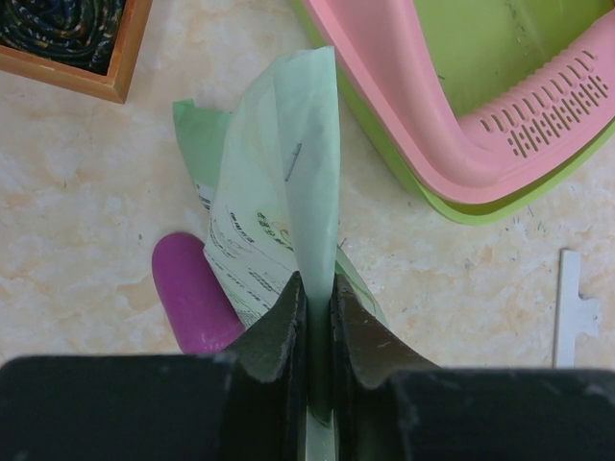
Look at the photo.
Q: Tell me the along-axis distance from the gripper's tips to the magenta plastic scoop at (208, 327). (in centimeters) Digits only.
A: 7.7
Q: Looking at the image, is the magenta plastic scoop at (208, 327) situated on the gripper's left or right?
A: left
